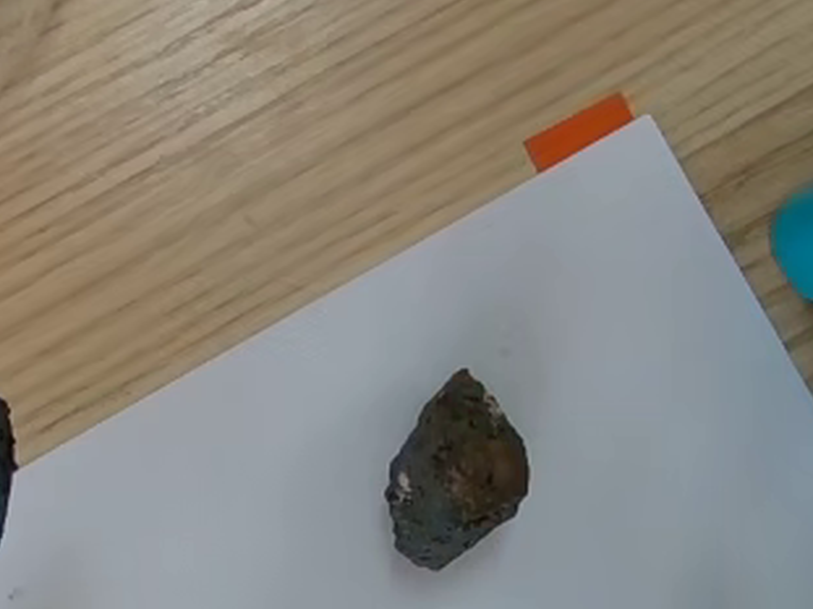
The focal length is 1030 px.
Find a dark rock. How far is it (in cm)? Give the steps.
Location: (458, 466)
Opposite edges: (392, 536), (509, 420)
Span in the image = √((509 - 392)² + (536 - 420)²) = 165 px
Actual span ≈ 2.5 cm
Depth = focal length × actual span / span in the image = 1030 × 2.5 / 165 = 15.6 cm
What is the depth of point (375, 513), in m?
0.16
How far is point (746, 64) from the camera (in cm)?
17.6
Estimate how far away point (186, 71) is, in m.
0.17
